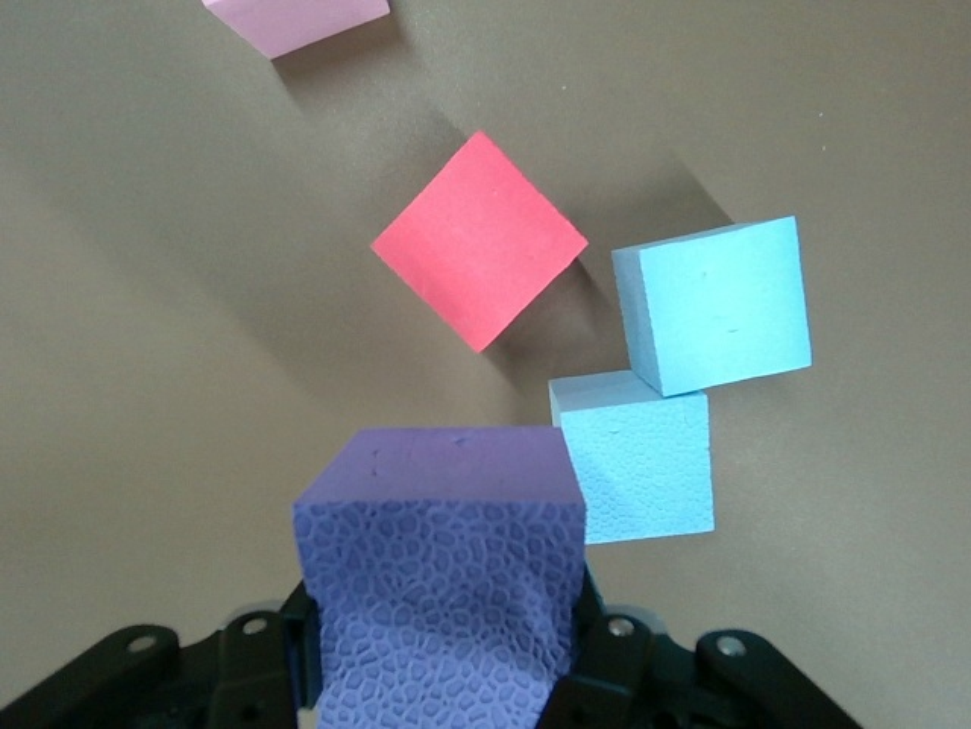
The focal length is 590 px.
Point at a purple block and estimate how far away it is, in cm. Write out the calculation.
Location: (440, 535)
Endpoints: (304, 577), (581, 577)
Span in pixels = 581 - 304 = 277 px
Real span: about 6.0 cm
Depth = focal length * real span / span in pixels = 590 * 6.0 / 277 = 12.8 cm
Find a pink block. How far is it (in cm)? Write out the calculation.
Location: (480, 242)
Endpoints: (422, 298), (534, 187)
Span in pixels = sqrt((534 - 422)^2 + (298 - 187)^2) = 158 px
Real span: about 6.1 cm
Depth = focal length * real span / span in pixels = 590 * 6.1 / 158 = 22.8 cm
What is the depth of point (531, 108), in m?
0.274
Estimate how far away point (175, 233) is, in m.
0.288
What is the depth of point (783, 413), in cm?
29.8
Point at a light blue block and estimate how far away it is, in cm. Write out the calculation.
Location: (713, 302)
Endpoints: (624, 325), (802, 291)
Span in pixels = sqrt((802 - 624)^2 + (325 - 291)^2) = 181 px
Real span: about 7.6 cm
Depth = focal length * real span / span in pixels = 590 * 7.6 / 181 = 24.8 cm
